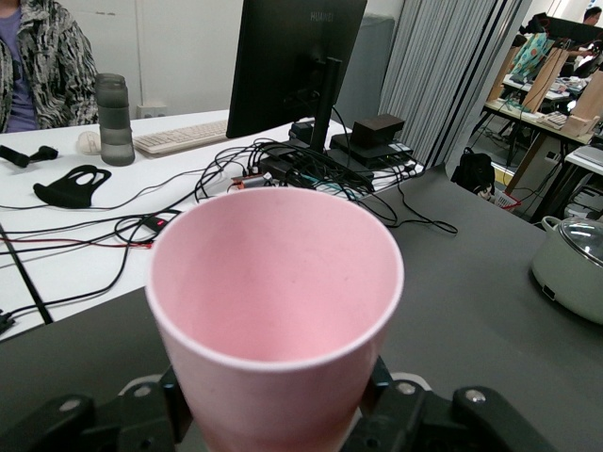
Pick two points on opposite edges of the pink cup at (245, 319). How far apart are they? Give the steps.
True size ~ 5.5 cm
Opposite edges: (155, 319), (389, 319)
Size in the image = 389 - 155 = 234 px
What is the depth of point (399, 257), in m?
0.110
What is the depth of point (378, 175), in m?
1.154
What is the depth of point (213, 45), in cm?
231.9
